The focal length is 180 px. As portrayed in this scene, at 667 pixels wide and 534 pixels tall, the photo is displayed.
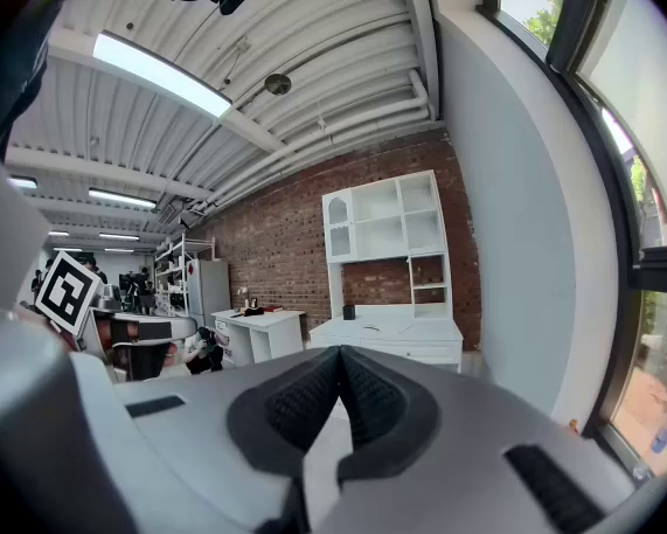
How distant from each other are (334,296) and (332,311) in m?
0.142

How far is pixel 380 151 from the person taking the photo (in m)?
1.658

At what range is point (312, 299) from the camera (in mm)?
2067

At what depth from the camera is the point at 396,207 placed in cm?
152.8

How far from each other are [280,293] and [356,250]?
1.327m

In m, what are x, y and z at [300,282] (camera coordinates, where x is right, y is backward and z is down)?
(-0.401, -2.146, 0.188)

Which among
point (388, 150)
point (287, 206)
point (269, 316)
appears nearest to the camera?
point (388, 150)

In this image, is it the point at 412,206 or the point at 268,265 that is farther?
the point at 268,265

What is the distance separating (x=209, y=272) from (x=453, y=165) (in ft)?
11.564

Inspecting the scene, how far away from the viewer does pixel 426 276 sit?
4.860 ft

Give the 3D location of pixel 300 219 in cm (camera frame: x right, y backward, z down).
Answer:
(-41.1, -214.1, -59.7)

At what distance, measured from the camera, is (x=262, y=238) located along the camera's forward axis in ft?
8.126

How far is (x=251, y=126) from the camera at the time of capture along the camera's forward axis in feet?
5.193

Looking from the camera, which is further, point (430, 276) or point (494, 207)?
point (430, 276)

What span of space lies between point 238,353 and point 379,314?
185.1 centimetres

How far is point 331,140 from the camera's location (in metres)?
1.611

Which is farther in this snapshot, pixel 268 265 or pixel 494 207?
pixel 268 265

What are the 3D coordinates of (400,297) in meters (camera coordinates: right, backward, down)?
(0.629, -1.599, 0.292)

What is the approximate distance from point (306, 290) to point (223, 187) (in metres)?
2.060

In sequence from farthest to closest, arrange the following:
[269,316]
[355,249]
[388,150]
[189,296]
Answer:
[189,296]
[269,316]
[388,150]
[355,249]

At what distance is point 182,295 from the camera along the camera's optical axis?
8.847 feet

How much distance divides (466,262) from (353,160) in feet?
5.209

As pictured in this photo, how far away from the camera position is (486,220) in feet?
3.209
